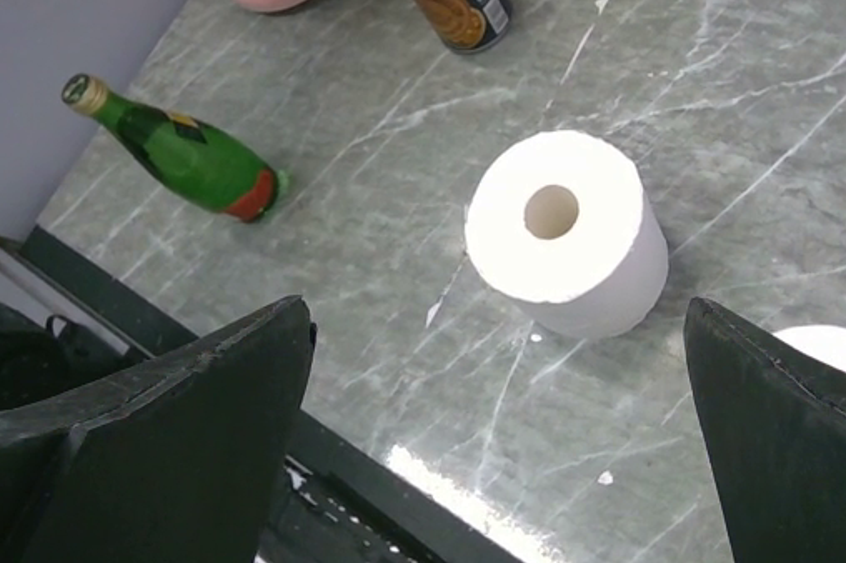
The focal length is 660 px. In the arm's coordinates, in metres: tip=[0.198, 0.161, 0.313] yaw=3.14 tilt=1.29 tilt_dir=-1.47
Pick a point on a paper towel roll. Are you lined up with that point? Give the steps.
Paper towel roll: at (563, 235)
Where the gripper would land if lowered vertically: (679, 438)
Gap right in the picture ≈ -0.043 m
Gap up in the picture ≈ 0.106 m
Picture right, in the arm's axes = (cos(yaw), sin(yaw)) = (cos(3.14), sin(3.14)) = (-1.000, 0.002)
Picture up, in the arm's axes = (-sin(yaw), cos(yaw)) = (-0.002, -1.000)
Move = gap right × picture right + gap up × picture up = -0.043 × (-1.000, 0.002) + 0.106 × (-0.002, -1.000) = (0.043, -0.106) m
New position = tip + move = (0.198, 0.161) + (0.043, -0.106) = (0.241, 0.055) m
Distance to move = √(0.043² + (-0.106)²) = 0.114 m
Lined up (within 0.02 m)? 0.114 ≥ 0.02, so no
